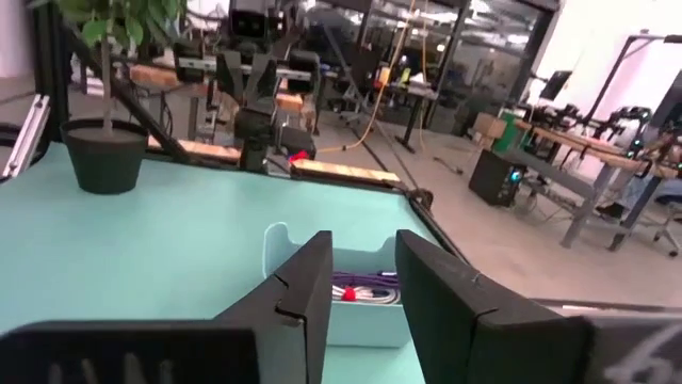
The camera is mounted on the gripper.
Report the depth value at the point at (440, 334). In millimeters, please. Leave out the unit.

73

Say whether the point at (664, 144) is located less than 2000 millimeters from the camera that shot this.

nope

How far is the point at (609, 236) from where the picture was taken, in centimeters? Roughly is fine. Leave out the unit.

321

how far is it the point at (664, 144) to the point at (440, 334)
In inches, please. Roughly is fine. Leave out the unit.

141

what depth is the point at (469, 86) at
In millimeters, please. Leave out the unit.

4911

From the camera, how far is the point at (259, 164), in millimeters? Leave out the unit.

751

